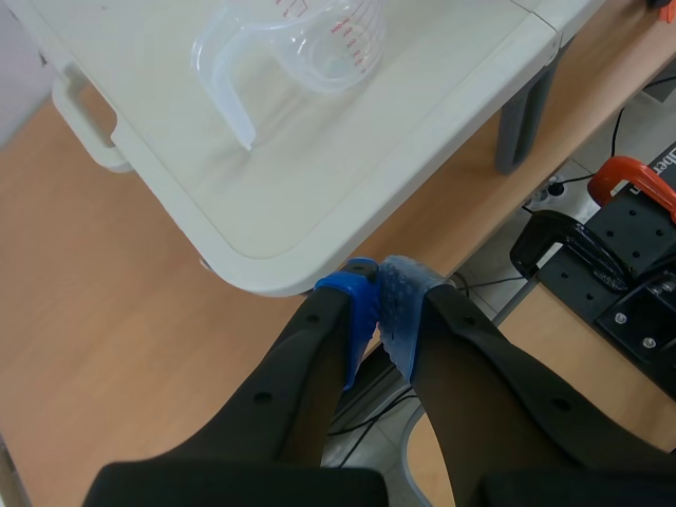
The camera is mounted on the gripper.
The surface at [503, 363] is 386 mm above the table.
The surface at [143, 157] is 217 mm above the table.
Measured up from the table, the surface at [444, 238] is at 0 mm.
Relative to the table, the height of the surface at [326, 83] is 220 mm.
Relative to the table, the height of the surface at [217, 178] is 215 mm.
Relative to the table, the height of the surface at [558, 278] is 19 mm.
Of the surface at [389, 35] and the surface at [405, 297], the surface at [405, 297] is higher.
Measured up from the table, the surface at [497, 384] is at 388 mm.
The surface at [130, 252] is 0 mm above the table.
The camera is 469 mm above the table.
